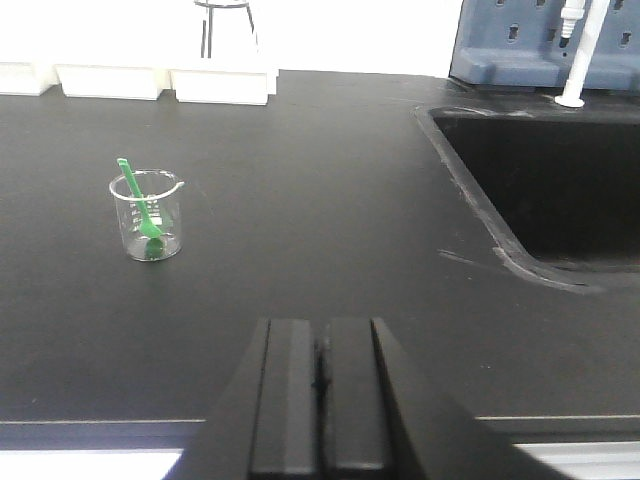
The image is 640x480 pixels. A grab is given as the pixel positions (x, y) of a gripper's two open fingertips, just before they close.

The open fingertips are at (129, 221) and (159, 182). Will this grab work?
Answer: Yes

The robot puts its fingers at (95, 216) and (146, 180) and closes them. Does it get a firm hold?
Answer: Yes

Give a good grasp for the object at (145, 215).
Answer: [[89, 223], [205, 205]]

